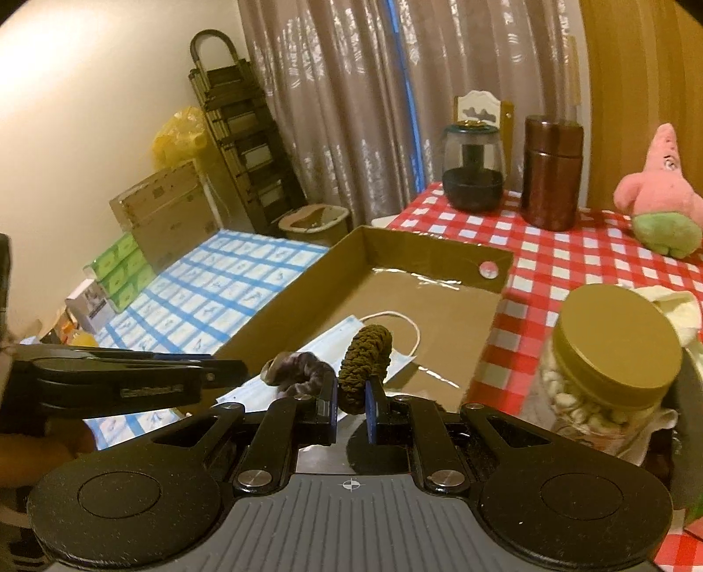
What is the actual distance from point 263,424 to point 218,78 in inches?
89.05

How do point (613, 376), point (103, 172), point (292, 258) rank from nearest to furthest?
point (613, 376) → point (292, 258) → point (103, 172)

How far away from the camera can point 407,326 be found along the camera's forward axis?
36.4 centimetres

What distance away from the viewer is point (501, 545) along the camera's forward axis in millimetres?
38

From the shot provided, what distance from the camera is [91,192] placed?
123.0 cm

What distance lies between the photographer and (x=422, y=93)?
1.313 meters

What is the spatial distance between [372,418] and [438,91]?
5.339 feet

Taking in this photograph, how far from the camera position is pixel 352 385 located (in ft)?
0.392

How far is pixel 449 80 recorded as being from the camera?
121.2 centimetres

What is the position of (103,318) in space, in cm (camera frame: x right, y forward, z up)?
(-101.8, 107.9, -5.8)

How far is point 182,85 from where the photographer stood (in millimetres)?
1466

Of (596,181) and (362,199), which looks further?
(362,199)

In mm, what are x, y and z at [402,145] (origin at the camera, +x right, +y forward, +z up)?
(268, 1525, 806)

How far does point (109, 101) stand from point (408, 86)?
5.198 ft

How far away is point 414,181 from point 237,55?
151.6 centimetres

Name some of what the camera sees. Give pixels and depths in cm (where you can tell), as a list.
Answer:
- mask [334,352]
- scrunchie [299,370]: 27.0 cm

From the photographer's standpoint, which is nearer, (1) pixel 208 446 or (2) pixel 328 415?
(1) pixel 208 446

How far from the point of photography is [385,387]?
301 millimetres
